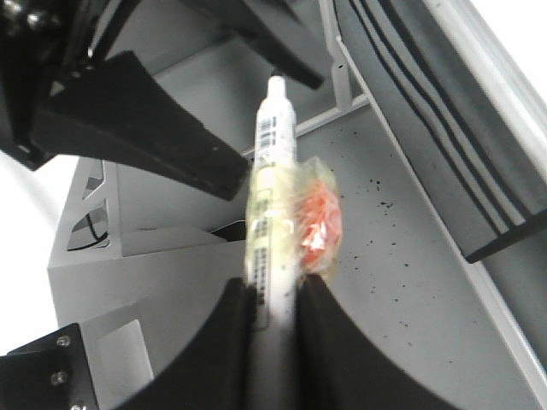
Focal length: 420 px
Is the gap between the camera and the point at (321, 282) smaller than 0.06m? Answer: nope
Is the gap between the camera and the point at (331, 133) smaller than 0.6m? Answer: nope
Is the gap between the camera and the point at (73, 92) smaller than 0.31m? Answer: yep
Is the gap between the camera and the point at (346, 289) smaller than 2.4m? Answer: yep
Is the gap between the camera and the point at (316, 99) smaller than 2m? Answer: yep
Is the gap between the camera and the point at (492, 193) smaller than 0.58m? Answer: yep
